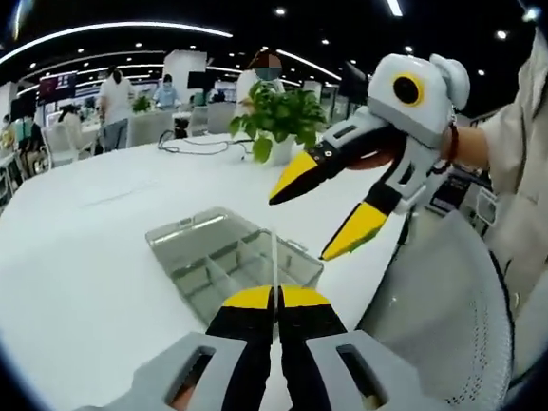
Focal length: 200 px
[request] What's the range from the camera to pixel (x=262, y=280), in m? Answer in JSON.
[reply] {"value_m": 0.274}
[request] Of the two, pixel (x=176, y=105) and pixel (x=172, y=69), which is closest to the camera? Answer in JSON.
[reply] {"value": "pixel (x=176, y=105)"}
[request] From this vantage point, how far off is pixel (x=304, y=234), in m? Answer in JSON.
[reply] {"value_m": 0.389}
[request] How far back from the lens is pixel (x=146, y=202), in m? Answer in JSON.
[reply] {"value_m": 0.418}
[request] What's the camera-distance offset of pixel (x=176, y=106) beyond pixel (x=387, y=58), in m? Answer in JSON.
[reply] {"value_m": 3.108}
